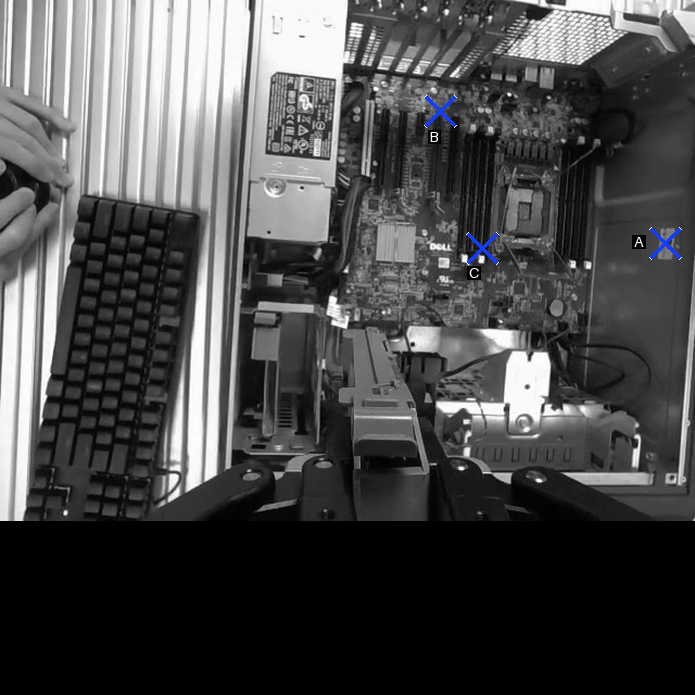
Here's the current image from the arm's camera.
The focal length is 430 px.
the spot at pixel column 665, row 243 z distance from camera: 0.418 m
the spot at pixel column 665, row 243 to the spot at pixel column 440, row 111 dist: 0.271 m
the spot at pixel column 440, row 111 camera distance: 0.497 m
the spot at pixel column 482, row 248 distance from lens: 0.504 m
